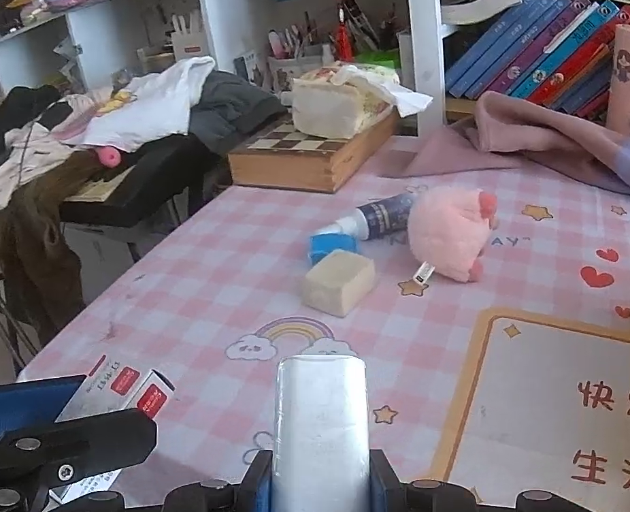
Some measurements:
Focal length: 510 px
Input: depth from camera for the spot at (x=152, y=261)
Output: 539 mm.
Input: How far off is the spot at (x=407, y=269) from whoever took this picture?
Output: 467 mm.
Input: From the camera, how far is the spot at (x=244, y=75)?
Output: 966 mm.
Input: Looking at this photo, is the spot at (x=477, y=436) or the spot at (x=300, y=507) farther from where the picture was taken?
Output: The spot at (x=477, y=436).
